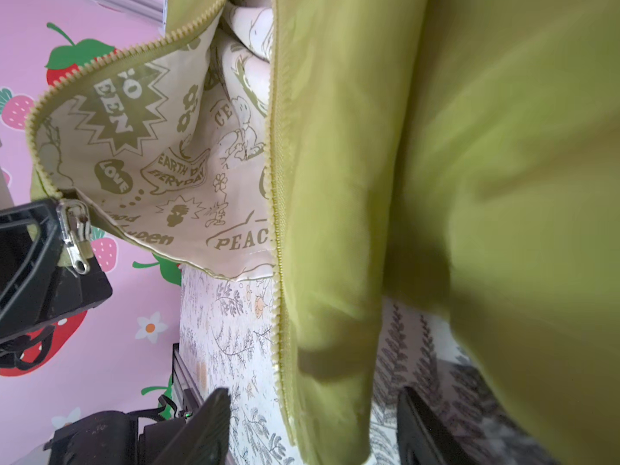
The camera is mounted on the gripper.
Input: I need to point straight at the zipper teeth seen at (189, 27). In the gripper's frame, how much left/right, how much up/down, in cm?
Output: Left: 6.6 cm, up: 11.3 cm.
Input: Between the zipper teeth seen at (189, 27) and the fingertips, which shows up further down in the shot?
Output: The fingertips.
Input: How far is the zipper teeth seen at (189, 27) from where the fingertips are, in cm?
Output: Roughly 18.6 cm.
